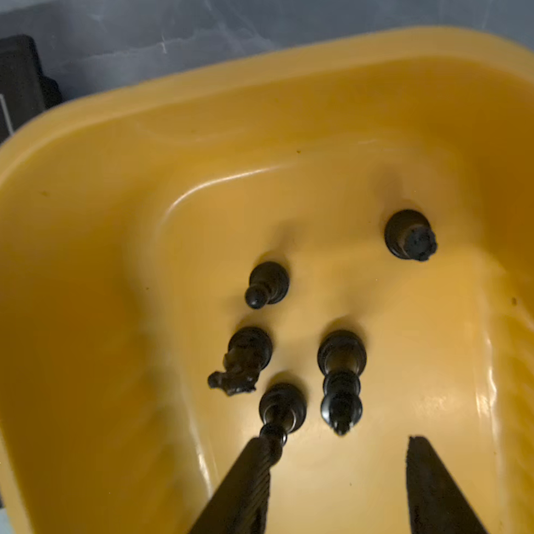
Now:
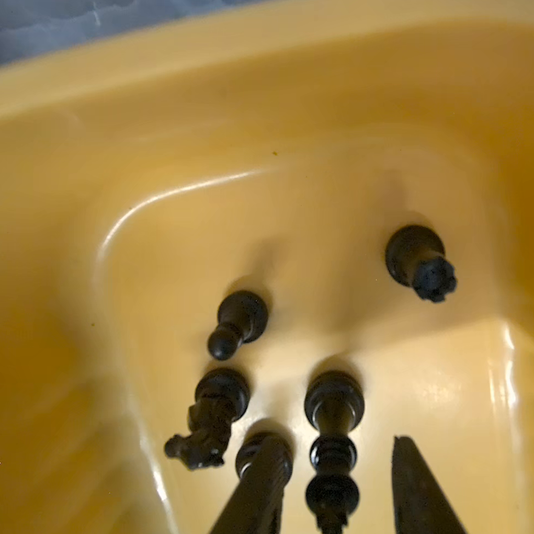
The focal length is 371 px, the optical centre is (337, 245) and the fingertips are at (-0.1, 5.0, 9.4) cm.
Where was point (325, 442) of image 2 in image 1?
[335, 375]
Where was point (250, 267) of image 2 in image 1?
[276, 243]
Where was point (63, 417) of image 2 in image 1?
[125, 358]
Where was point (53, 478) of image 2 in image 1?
[118, 404]
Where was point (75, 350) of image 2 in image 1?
[134, 307]
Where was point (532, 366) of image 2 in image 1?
[502, 324]
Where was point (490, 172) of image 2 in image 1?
[463, 167]
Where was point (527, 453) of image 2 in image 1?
[501, 403]
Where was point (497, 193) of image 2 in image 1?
[471, 184]
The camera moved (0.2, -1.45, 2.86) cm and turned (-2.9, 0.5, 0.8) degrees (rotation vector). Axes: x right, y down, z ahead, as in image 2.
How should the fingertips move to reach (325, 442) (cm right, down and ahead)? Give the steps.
Match in image 1: (335, 375)
Lens distortion: small
Corrected for the turn = (335, 375) rotated by (2.9, -0.5, -0.8) degrees = (333, 354)
Shift in y = 354 - 442 = -88 px
Pixels from centre = 354 - 245 = 109 px
Depth = (focal length * move down - pixels from centre * move ahead) / shift = (371 * (-1.45) - 109 * 2.86) / (-88) = (-537.95 - 311.74) / (-88) = -849.69 / (-88) = 9.7 cm
Right of the camera: about -0.3 cm
Down from the camera: about 4.8 cm
From the fingertips = (right, down, depth) - fingertips = (-0.3, 4.8, 9.7) - (-0.1, 5.0, 9.4) = (-0.2, -0.2, 0.3) cm
Between the fingers? yes
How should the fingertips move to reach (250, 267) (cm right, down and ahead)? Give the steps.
Match in image 1: (276, 243)
Lens distortion: small
Corrected for the turn = (276, 243) rotated by (2.9, -0.5, -0.8) degrees = (272, 225)
Shift in y = 225 - 267 = -42 px
Pixels from centre = 225 - 245 = -20 px
Depth = (focal length * move down - pixels from centre * move ahead) / shift = (371 * (-1.45) - (-20) * 2.86) / (-42) = (-537.95 - (-57.2)) / (-42) = -480.75 / (-42) = 11.4 cm
Right of the camera = (x - centre x) * depth / focal length = (250 - 337) * 11.4 / 371 = -2.7 cm
Down from the camera = (y - centre y) * depth / focal length = (267 - 245) * 11.4 / 371 = 0.7 cm
From the fingertips = (right, down, depth) - fingertips = (-2.7, 0.7, 11.4) - (-0.1, 5.0, 9.4) = (-2.6, -4.3, 2.0) cm
Between the fingers? no
